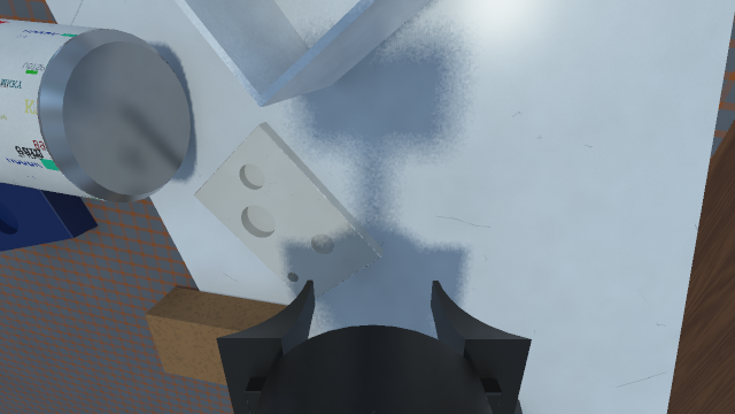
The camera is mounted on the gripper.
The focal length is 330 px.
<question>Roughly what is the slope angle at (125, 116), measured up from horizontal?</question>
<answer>90°.</answer>
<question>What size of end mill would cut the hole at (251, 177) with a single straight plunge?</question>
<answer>0.015 meters.</answer>
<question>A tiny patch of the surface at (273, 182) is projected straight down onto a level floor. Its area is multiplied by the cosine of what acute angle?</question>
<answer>0°.</answer>
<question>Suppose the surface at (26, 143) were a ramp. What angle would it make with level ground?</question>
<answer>1°.</answer>
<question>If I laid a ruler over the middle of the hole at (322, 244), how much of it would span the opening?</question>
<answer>0.014 meters.</answer>
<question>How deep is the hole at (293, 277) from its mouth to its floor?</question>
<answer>0.005 meters.</answer>
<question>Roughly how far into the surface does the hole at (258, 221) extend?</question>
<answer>0.007 meters.</answer>
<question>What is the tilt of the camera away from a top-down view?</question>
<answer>27°.</answer>
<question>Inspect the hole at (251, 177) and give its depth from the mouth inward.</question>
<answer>0.006 meters.</answer>
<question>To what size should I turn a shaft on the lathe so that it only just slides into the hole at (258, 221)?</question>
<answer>0.022 meters.</answer>
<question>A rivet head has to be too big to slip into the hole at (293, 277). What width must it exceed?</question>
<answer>0.007 meters.</answer>
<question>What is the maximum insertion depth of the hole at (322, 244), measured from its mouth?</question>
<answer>0.005 meters.</answer>
